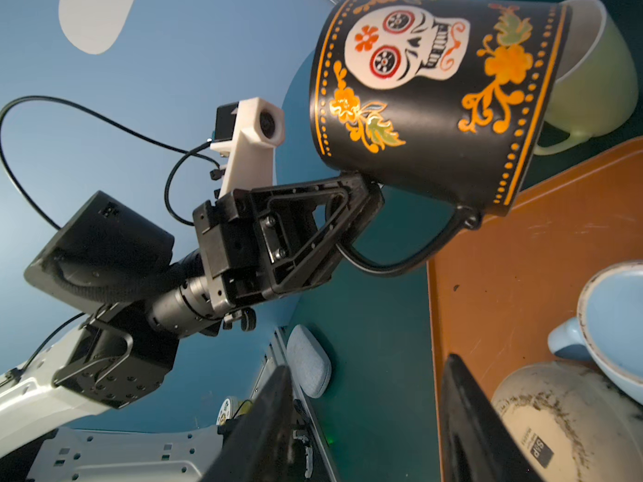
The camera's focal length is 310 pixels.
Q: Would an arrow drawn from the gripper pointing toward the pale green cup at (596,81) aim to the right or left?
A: right
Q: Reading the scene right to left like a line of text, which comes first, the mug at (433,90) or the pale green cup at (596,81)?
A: the pale green cup
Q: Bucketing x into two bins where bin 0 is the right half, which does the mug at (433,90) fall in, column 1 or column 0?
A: column 0
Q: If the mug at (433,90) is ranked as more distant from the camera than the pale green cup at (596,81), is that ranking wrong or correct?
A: wrong
